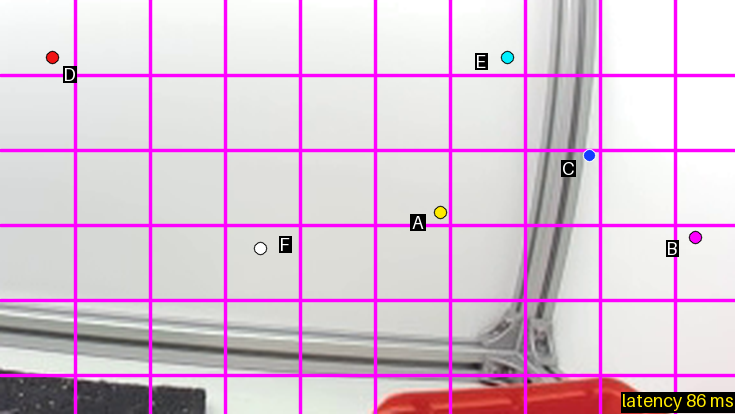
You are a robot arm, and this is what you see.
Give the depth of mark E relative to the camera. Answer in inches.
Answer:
Approximately 25.5 inches.
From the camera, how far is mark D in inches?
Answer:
Approximately 20.9 inches.
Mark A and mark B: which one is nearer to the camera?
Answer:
Mark B.
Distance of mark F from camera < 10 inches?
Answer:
No.
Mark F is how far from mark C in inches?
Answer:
Approximately 15.0 inches.
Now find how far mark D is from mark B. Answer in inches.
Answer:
Approximately 25.1 inches.
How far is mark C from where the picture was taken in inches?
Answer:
Approximately 24.5 inches.
